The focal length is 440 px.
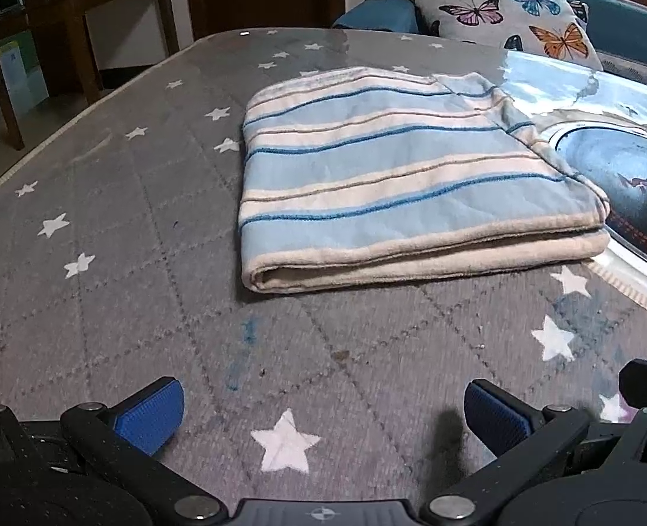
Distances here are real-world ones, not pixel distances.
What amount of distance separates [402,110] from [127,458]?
275 mm

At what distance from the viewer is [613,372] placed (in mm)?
165

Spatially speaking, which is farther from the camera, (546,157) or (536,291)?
(546,157)

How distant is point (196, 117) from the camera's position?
373mm

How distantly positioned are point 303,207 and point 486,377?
0.125 metres

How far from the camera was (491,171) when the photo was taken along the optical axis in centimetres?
23.3

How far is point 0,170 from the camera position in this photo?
185.8 cm

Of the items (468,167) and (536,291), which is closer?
(536,291)

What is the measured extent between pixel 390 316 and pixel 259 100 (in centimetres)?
21.7

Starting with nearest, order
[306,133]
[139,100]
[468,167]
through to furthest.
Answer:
[468,167]
[306,133]
[139,100]

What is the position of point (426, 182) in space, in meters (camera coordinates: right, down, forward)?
(0.057, -0.045, 0.234)

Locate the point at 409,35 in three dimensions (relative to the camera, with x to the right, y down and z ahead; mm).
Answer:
(125, -335, 569)

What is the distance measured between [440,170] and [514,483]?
0.200m

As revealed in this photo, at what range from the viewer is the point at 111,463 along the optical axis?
0.071 meters

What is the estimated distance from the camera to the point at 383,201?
0.228 metres

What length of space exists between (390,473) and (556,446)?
83mm

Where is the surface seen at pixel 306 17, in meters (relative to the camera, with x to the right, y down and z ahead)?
(-0.093, -1.312, 2.058)

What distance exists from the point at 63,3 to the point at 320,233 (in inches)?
76.68

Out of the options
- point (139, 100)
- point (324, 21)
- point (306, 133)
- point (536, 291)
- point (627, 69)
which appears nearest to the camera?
point (536, 291)

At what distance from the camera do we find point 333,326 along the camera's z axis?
0.639 ft

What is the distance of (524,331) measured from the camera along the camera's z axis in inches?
7.36

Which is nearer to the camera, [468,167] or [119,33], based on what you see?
[468,167]

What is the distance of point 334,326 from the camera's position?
195mm
